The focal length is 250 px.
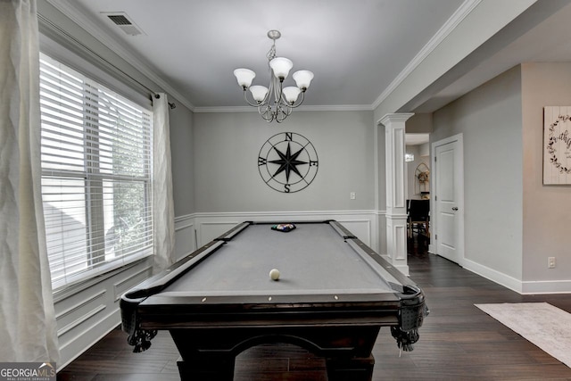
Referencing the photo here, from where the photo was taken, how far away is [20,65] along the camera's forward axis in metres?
1.31

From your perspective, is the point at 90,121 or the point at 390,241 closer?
the point at 90,121

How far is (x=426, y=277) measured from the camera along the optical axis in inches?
130

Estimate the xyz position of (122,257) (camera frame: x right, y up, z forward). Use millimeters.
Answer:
(-1500, -617, 2283)

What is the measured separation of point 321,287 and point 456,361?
1364 mm

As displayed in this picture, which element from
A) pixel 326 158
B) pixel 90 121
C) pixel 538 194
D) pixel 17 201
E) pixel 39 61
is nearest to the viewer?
pixel 17 201

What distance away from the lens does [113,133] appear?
2244mm

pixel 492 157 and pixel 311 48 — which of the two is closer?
pixel 311 48

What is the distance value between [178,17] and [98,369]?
2558 mm

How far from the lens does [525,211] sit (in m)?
2.74

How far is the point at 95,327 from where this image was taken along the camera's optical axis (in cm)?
198

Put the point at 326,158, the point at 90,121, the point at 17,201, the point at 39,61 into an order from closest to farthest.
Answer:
the point at 17,201 < the point at 39,61 < the point at 90,121 < the point at 326,158

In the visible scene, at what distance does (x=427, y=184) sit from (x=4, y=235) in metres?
9.24

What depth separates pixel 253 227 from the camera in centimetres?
290

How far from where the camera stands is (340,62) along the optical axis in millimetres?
2561

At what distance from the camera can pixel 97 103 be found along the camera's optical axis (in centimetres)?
207

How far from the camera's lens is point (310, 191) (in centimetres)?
402

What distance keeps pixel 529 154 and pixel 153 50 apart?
4.08 m

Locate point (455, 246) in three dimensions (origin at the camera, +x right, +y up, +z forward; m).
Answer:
(2.68, -0.89, 3.91)

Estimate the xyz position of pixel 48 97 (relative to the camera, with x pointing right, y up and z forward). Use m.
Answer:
(-1.55, 0.61, 1.62)

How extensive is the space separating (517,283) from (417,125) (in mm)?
2818

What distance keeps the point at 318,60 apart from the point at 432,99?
2.33 m

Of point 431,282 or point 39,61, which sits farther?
point 431,282
